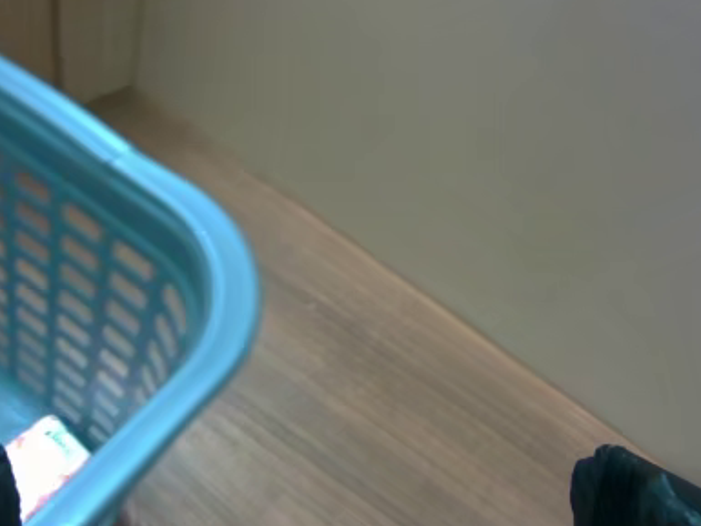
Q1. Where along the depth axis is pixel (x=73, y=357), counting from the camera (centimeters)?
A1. 36.3 centimeters

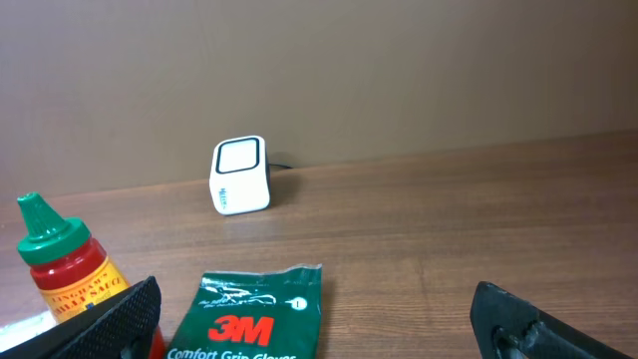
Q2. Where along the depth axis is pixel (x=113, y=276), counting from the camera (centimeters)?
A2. 24.7 centimeters

